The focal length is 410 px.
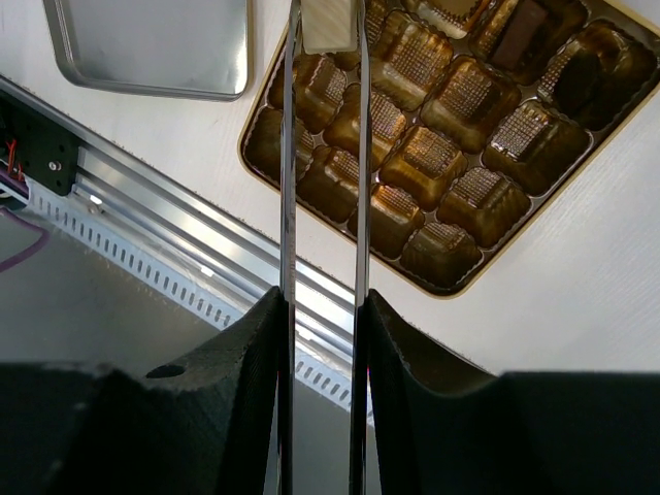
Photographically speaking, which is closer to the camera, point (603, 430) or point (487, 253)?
point (603, 430)

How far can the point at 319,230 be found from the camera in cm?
34.1

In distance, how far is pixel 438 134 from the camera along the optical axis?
23.4 centimetres

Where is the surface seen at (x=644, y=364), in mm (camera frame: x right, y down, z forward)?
(234, 88, 299)

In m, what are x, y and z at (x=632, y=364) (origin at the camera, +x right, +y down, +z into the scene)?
(0.227, 0.089, 0.302)

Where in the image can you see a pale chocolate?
(328,31)

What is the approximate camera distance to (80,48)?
341mm

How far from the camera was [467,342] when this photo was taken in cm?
33.9

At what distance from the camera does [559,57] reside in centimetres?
22.2

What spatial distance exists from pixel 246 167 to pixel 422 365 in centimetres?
22.3

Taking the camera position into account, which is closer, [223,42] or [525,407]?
[525,407]

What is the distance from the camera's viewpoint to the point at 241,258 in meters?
0.379

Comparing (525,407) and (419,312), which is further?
(419,312)

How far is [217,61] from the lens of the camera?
30.7cm

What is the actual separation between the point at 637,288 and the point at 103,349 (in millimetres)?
557

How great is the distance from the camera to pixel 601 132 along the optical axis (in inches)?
8.01

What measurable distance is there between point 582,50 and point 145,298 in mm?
441

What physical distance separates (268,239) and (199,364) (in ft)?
0.939

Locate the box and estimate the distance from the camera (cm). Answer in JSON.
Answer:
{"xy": [433, 166], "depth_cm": 26.7}
